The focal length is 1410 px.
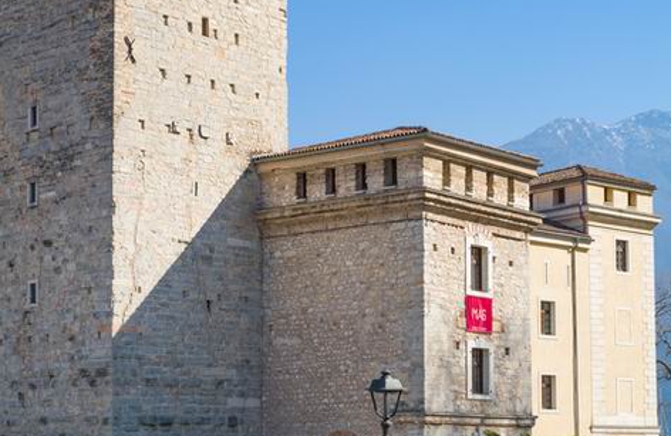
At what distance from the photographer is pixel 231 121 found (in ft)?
121

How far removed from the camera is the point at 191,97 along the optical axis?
36056 millimetres

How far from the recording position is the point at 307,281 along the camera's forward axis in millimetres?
35803

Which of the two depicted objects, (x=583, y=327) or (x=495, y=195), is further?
(x=583, y=327)

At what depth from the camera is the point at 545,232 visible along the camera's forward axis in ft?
149

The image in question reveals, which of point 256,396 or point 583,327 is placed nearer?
point 256,396

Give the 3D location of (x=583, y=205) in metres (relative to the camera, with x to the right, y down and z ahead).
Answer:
(8.26, -0.44, 47.65)

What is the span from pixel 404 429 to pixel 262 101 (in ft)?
33.5

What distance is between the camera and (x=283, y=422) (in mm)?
36078

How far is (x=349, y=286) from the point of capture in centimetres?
3476

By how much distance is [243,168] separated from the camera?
3721cm

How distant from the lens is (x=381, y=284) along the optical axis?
33985mm

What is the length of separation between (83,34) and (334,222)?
787 centimetres

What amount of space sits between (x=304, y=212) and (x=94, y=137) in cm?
562

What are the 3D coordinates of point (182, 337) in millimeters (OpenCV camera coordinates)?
(-3801, 2968, 35125)

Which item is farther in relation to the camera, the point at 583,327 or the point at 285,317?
the point at 583,327

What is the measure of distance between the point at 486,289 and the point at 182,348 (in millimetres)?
7692

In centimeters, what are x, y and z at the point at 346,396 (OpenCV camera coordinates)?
(25, 435, 3460)

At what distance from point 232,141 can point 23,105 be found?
18.3 feet

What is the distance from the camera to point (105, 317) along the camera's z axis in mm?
33766

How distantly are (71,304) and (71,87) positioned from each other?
17.9 ft
